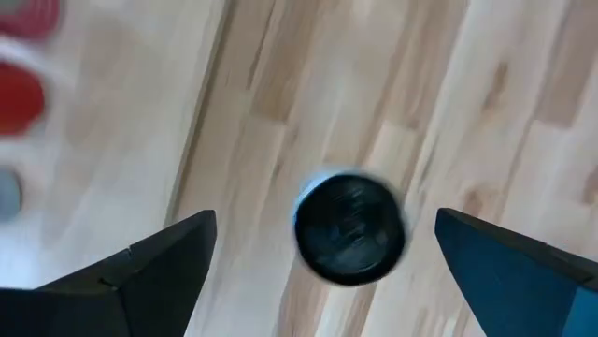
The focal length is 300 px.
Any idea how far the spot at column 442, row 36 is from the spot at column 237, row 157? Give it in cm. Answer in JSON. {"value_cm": 22.7}
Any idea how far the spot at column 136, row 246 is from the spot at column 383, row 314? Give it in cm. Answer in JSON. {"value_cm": 28.9}
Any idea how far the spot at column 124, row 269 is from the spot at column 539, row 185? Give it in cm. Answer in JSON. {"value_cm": 35.3}
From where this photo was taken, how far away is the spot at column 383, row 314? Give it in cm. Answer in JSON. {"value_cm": 30.4}
